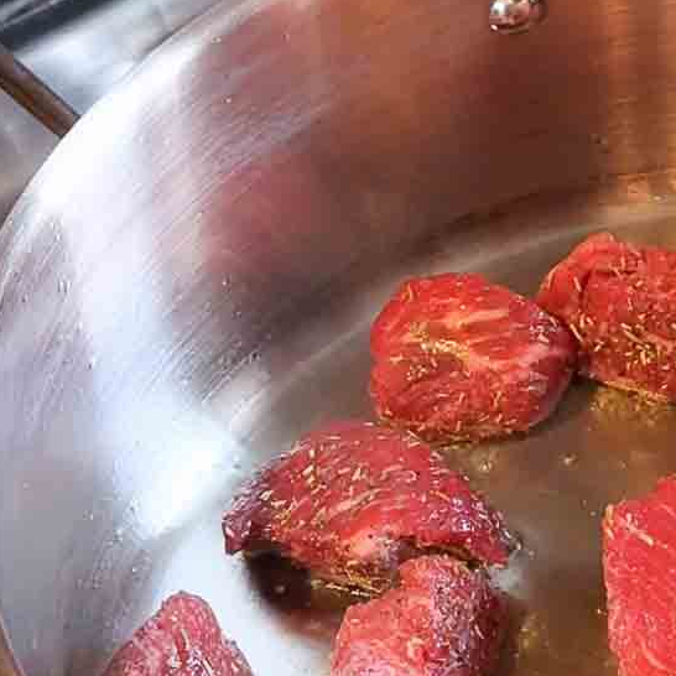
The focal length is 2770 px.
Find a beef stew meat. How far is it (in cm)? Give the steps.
Pixel: (360, 507)
Endpoints: (232, 504), (497, 513)
Size in the image = √((497 − 232)² + (513 − 504)²) = 265 px
Real size ≈ 6.0 cm
Depth = focal length × real size ÷ size in the image = 2770 × 6.0 ÷ 265 = 62.7 cm
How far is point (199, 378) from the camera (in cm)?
66.1
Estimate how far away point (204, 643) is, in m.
0.598
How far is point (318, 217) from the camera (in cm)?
67.3
